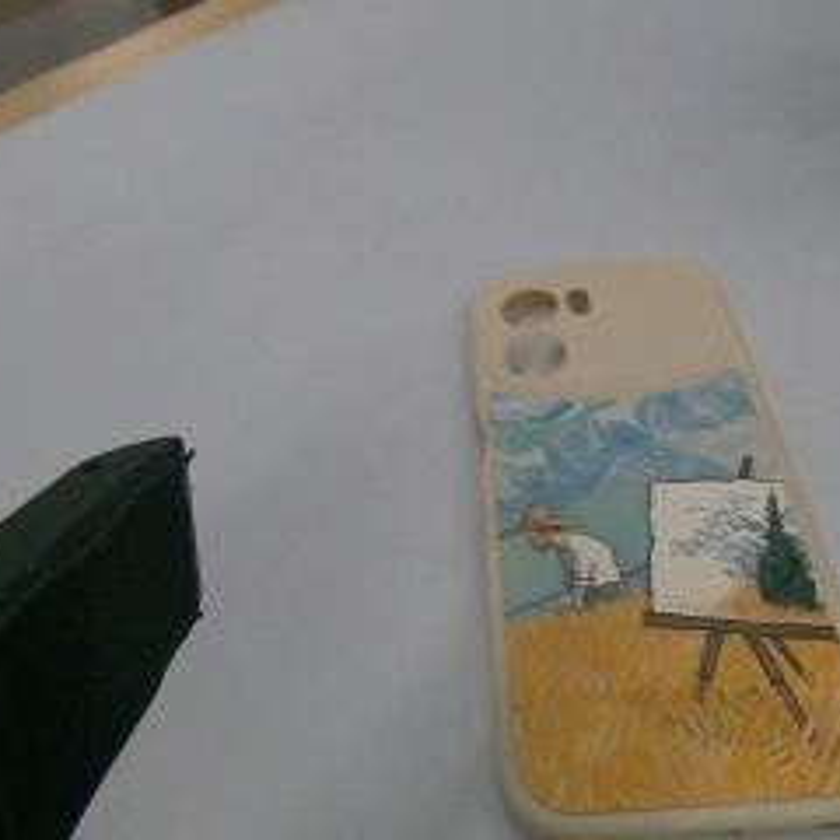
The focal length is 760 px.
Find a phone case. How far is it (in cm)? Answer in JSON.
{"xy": [691, 726], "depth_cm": 15.7}
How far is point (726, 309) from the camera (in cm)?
23.7
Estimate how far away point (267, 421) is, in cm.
23.8
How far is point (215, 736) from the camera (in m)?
0.178
